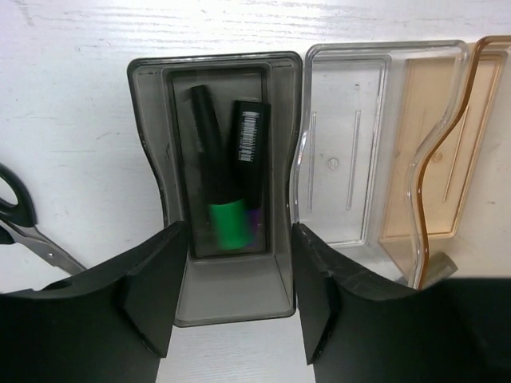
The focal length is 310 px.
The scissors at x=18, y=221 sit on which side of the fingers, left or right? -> left
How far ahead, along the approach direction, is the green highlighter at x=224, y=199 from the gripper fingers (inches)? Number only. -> 2.0
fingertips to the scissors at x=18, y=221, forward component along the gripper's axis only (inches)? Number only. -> 1.7
